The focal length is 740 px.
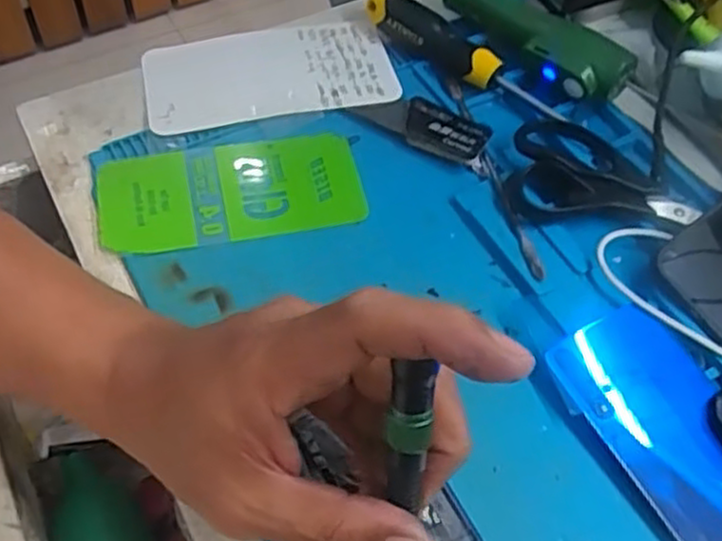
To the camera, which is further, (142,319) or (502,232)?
(502,232)

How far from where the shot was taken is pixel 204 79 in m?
0.481

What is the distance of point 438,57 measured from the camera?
499 mm

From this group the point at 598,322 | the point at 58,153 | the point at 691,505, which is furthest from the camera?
the point at 58,153

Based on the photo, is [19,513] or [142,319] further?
[19,513]

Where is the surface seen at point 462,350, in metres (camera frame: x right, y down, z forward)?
(0.028, 0.023, 0.210)

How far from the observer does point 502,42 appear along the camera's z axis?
49.5cm

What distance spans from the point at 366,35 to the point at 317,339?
33.9 cm

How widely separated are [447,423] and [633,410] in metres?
0.157

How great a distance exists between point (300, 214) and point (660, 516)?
0.784 ft

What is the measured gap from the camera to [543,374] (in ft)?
1.232

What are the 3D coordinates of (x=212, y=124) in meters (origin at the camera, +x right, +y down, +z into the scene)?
(-0.093, -0.091, 0.458)

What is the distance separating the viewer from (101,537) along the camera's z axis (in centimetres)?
39.3

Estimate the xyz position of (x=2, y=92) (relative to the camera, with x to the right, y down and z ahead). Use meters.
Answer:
(-0.770, -0.383, 1.544)

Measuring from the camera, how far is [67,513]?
38.8cm

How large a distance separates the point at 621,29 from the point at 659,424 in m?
0.299

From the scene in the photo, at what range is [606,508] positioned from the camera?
0.349m

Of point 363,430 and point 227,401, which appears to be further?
point 363,430

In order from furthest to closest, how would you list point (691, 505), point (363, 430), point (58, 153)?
point (58, 153) > point (691, 505) > point (363, 430)

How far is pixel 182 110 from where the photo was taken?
0.468m

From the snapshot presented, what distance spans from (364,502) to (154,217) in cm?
23.0

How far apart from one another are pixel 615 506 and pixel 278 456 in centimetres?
17.6

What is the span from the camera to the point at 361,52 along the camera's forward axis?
0.503 metres
